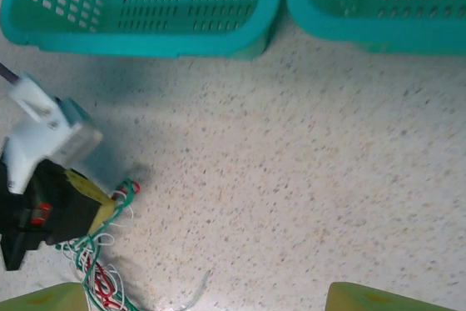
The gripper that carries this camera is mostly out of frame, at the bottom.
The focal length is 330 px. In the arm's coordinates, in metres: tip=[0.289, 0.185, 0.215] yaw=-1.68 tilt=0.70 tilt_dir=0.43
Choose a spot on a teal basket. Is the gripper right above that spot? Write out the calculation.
Teal basket: pixel (125, 15)
Where the gripper would land: (300, 243)
Gap right in the picture ≈ -0.179 m
Gap up in the picture ≈ 0.252 m
Picture right, in the arm's axes = (cos(yaw), sin(yaw)) = (cos(-1.68), sin(-1.68)) = (-0.109, -0.994)
Picture up, in the arm's axes = (-sin(yaw), cos(yaw)) = (0.994, -0.109)
Move = gap right × picture right + gap up × picture up = -0.179 × (-0.109, -0.994) + 0.252 × (0.994, -0.109) = (0.270, 0.150) m
Goal = tip + move = (0.289, 0.185) + (0.270, 0.150) = (0.559, 0.335) m
Length of the move = √(0.270² + 0.150²) = 0.309 m
Lined up (within 0.02 m)? 0.309 ≥ 0.02, so no
